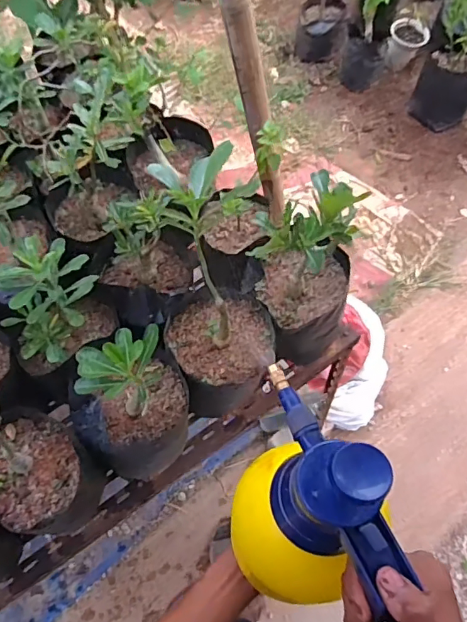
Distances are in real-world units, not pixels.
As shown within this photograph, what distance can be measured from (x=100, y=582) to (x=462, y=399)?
49.83 inches

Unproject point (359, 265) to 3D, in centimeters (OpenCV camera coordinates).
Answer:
(45.8, -16.0, 187.2)

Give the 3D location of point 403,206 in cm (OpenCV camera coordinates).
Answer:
(64.4, -39.1, 198.6)

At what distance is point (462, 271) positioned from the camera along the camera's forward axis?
183.7 cm

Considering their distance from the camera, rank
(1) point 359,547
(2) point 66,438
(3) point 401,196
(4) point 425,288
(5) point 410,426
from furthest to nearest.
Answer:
(3) point 401,196, (4) point 425,288, (5) point 410,426, (2) point 66,438, (1) point 359,547

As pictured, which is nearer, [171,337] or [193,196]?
[193,196]

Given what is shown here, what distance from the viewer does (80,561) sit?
1.321 m

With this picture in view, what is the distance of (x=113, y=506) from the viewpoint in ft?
2.785

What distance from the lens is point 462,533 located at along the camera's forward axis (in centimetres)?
145.7

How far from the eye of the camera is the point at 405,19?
2.218 m

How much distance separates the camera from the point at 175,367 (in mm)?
808

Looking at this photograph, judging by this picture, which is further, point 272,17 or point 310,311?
point 272,17

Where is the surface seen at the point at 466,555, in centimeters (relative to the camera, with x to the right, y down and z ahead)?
(67.0, 71.4, 142.5)

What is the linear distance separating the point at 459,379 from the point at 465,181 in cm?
84.0

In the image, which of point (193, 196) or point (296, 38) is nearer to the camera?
point (193, 196)

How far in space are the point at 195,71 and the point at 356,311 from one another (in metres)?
1.322

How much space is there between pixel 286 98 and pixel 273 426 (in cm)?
145.5

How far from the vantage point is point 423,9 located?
2197 mm

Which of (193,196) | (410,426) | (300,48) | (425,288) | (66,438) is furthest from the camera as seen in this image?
(300,48)

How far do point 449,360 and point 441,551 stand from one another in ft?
1.988

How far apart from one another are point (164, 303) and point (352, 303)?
87.1 cm

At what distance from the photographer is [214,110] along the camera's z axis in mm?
2145

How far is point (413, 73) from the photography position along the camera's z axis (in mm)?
2275
